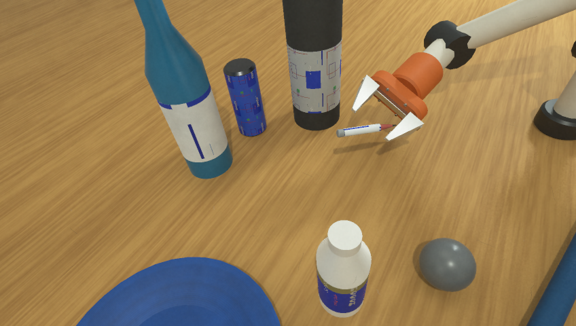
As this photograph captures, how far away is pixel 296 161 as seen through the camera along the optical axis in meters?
0.53

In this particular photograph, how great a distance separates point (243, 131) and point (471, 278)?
1.349 ft

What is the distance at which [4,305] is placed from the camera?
0.40 m

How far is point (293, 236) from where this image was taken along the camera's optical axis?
43.4 centimetres

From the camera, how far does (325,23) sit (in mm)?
444

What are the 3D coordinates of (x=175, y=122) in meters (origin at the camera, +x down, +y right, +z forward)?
(-0.057, -0.157, 0.441)

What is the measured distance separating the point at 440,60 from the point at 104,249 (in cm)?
56.9

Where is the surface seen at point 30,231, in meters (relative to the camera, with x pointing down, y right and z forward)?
(0.106, -0.394, 0.483)

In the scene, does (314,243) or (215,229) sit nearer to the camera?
(314,243)

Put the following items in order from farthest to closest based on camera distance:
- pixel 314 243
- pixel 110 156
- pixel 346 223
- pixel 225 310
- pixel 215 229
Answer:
pixel 110 156
pixel 215 229
pixel 314 243
pixel 225 310
pixel 346 223

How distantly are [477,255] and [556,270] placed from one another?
0.253ft

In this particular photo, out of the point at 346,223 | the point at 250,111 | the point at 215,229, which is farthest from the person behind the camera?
the point at 250,111

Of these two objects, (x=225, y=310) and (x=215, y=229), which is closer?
(x=225, y=310)

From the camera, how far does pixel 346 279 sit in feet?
0.94

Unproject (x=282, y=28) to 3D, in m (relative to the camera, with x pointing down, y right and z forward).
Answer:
(-0.386, -0.017, 0.905)

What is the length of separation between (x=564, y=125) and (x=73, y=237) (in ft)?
2.52

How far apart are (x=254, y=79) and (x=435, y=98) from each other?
0.36 metres

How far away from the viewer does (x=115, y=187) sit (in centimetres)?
53.0

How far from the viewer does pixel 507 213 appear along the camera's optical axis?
42.7cm

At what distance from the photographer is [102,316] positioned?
365 millimetres

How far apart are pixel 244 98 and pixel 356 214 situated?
25.8cm

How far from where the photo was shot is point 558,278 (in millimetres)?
342

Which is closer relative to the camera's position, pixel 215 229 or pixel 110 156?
pixel 215 229
